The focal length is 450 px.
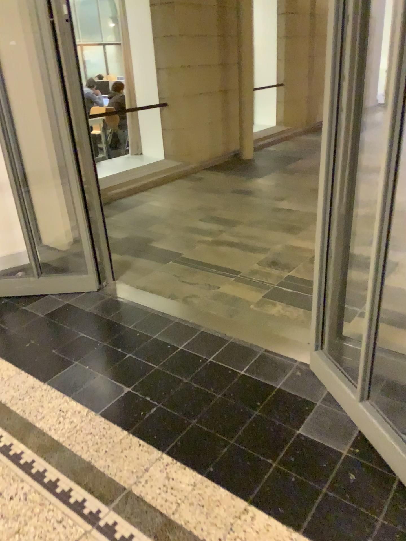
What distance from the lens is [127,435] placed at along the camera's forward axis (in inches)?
75.5

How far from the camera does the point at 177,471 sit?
5.69ft

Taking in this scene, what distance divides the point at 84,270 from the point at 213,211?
191 centimetres

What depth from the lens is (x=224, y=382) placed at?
2.20 meters

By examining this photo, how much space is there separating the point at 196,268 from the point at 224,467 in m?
1.85

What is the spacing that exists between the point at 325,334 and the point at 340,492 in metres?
0.84

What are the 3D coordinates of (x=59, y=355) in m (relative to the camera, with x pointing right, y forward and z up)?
(-0.80, 2.50, -0.51)

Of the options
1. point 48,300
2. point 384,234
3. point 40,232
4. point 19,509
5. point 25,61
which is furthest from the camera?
point 40,232

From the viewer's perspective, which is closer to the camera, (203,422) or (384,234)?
(384,234)

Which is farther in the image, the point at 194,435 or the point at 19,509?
the point at 194,435

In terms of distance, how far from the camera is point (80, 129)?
2828 mm

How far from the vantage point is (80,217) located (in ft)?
9.91

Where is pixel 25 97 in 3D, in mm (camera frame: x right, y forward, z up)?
(-1374, 3469, 1302)

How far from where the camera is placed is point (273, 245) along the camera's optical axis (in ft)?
12.2

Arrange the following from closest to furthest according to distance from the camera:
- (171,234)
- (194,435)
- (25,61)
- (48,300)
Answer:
(194,435) → (48,300) → (25,61) → (171,234)

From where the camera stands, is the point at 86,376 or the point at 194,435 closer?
the point at 194,435

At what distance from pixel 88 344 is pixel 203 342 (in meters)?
0.66

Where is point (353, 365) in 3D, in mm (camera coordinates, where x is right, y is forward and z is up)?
(634, 1871, -424)

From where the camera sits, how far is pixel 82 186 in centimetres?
294

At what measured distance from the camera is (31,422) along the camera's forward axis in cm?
202

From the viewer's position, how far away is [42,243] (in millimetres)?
3795

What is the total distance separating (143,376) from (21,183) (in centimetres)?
160

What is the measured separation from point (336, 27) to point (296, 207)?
9.52ft
